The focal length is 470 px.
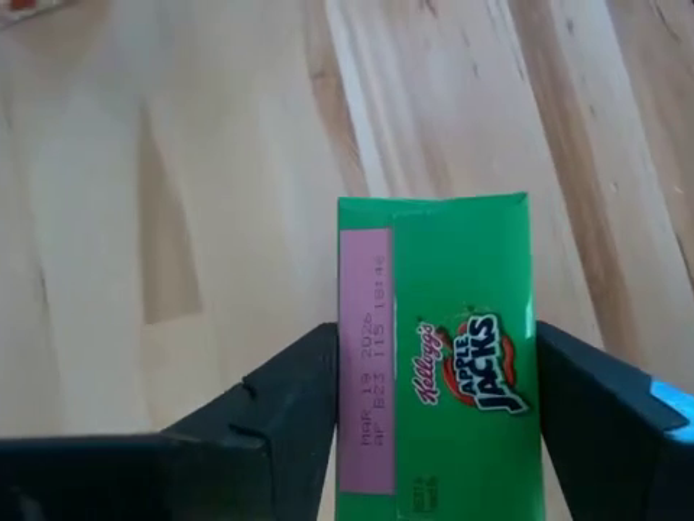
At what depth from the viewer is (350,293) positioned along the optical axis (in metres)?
0.101

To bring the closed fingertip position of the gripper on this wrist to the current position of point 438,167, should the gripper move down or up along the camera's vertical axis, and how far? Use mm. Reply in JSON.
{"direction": "up", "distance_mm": 63}

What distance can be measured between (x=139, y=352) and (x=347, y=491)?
18.2 centimetres

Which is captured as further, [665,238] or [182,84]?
[182,84]

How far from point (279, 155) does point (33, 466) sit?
0.211 meters

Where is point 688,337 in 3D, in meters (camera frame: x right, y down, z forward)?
(0.153, 0.035, 0.194)

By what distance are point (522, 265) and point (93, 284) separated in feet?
0.752

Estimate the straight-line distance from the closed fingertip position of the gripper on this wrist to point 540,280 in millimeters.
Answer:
122

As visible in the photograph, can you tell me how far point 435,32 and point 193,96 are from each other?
127mm

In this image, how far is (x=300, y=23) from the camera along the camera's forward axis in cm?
24.1

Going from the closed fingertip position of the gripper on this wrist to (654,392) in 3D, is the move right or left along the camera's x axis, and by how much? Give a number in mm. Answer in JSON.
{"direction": "right", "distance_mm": 24}

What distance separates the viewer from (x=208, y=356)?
23.8 cm

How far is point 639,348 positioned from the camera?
198mm

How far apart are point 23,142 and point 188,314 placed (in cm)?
13.2

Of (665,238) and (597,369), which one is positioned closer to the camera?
(597,369)

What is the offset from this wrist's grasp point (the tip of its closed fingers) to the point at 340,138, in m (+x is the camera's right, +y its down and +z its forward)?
(-0.024, -0.079, 0.125)

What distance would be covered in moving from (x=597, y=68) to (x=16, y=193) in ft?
0.992

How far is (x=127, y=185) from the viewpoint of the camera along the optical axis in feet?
0.832

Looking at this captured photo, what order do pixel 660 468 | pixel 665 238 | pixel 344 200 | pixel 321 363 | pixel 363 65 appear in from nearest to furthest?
pixel 660 468 → pixel 321 363 → pixel 344 200 → pixel 665 238 → pixel 363 65

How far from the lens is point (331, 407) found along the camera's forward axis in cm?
8.9

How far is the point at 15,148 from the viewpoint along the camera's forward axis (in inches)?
10.57

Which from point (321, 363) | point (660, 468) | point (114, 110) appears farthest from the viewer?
point (114, 110)

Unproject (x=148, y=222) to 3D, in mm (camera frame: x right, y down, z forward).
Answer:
(-100, -19, 250)

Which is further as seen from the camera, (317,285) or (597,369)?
(317,285)

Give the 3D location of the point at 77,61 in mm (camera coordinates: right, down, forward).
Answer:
(-143, -106, 265)

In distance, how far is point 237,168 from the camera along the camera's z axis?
0.242 m

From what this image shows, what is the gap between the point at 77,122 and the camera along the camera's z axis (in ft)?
0.860
